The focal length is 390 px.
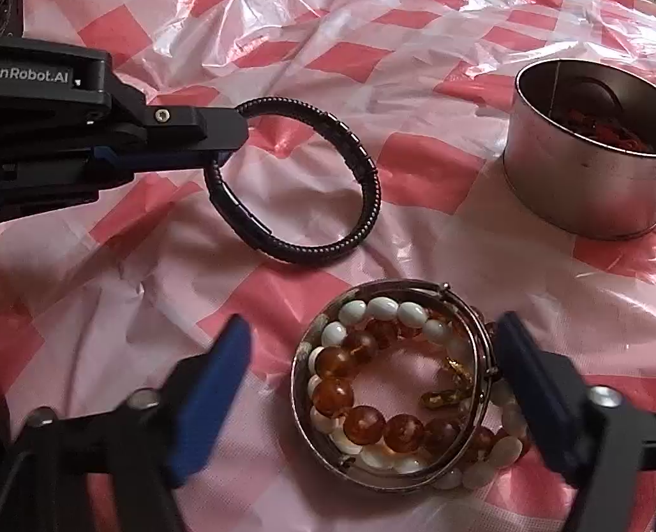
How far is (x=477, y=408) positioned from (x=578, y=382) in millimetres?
33

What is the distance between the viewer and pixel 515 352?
0.299ft

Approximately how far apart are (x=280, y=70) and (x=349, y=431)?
0.292 m

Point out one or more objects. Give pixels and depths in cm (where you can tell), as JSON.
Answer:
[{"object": "black bracelet", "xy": [365, 188]}, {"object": "round metal tin", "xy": [595, 188], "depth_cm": 13.4}, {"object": "crinkled red-and-white checked plastic sheet", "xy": [499, 4], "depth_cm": 37.3}, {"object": "silver bangle", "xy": [302, 405]}]

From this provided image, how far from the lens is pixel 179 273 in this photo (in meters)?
0.150

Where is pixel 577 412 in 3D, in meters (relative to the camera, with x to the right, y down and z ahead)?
(0.049, 0.032, 0.064)

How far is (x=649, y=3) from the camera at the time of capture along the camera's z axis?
1.123 ft

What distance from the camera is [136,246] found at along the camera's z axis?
0.165 metres

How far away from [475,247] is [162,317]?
0.128 m

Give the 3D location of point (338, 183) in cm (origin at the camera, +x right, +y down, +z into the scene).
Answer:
(0.5, -4.1, 19.4)

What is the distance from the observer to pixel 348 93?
261 mm

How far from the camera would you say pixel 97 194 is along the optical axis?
0.150m

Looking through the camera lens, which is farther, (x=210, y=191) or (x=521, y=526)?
(x=210, y=191)

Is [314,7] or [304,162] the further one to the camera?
[314,7]

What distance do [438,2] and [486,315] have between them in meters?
0.399

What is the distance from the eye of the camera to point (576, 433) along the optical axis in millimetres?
61

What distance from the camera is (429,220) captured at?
0.171 metres

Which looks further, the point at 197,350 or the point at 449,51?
the point at 449,51
